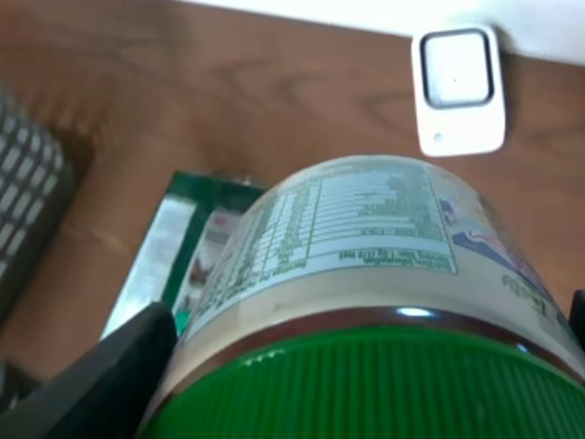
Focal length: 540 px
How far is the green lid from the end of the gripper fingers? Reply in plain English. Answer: The green lid is located 1.4 inches from the end effector's fingertips.
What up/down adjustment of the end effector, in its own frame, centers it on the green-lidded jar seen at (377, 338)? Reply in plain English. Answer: To line the gripper up with the green-lidded jar seen at (377, 338) in its own frame, it must move 0.9 inches up.
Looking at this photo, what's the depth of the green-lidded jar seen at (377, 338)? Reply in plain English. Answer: The scene depth at the green-lidded jar seen at (377, 338) is 2.6 inches.
